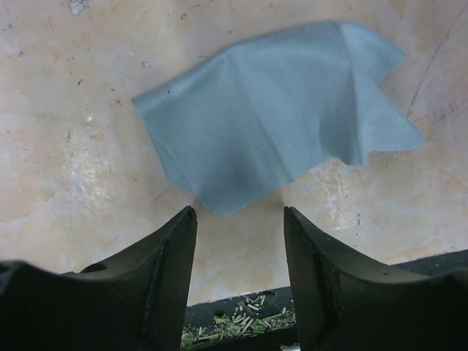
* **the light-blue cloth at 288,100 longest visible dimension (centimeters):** 11.9
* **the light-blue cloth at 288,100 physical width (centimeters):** 7.0
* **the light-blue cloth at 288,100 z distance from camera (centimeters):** 13.8
